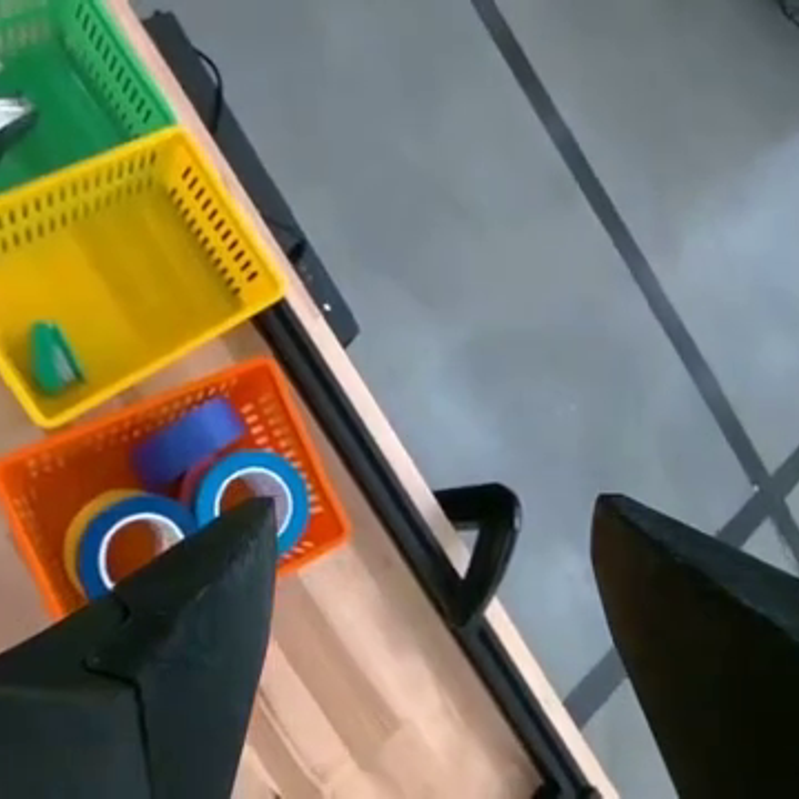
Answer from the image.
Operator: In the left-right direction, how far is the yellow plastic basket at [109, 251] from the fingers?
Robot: Left by 172 mm.
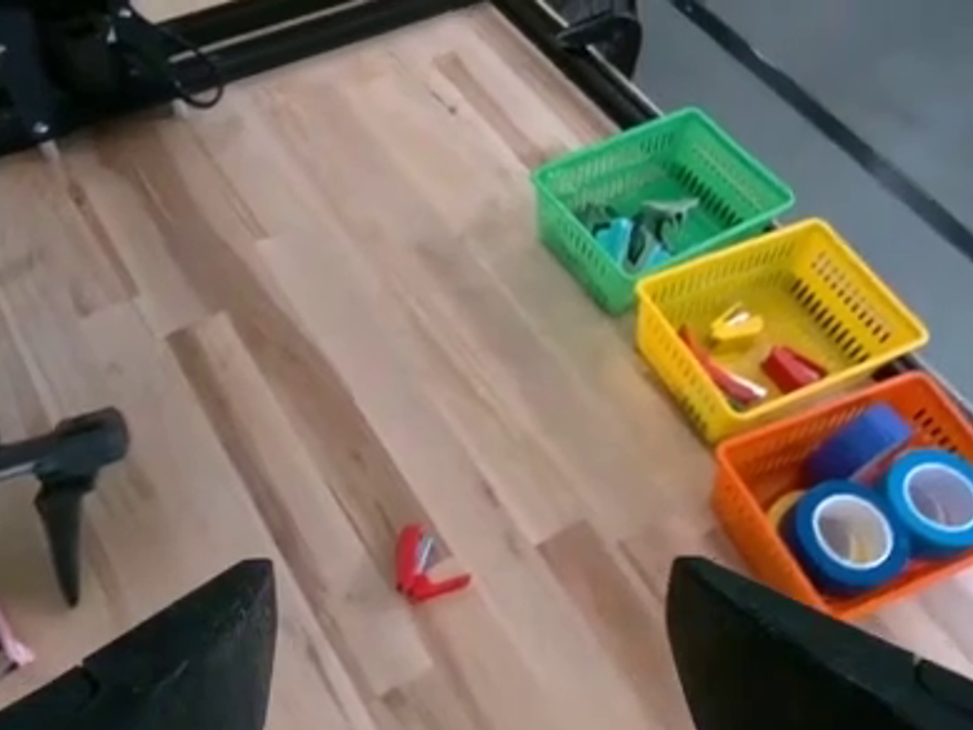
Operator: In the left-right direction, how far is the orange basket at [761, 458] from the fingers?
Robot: Right by 198 mm.
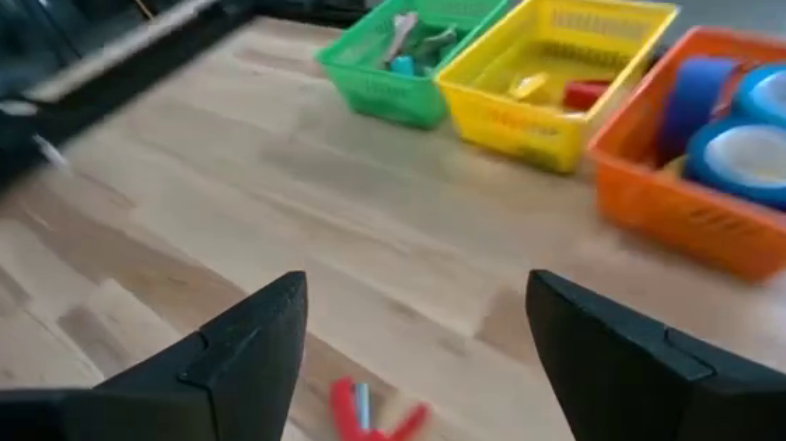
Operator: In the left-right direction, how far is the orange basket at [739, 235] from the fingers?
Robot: Right by 163 mm.
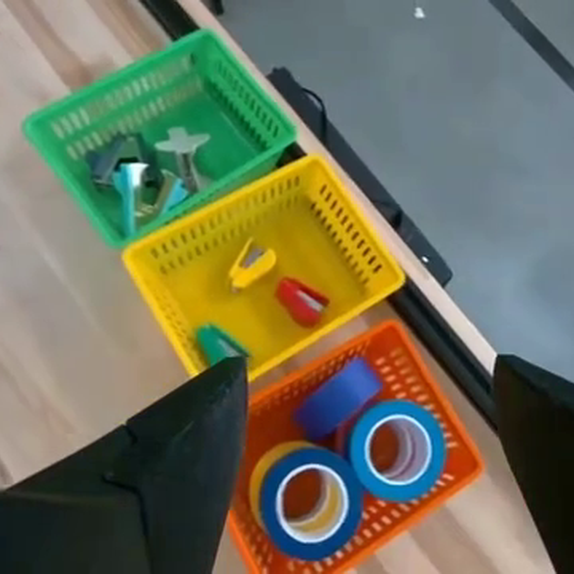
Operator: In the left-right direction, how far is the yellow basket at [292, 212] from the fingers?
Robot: Left by 40 mm.
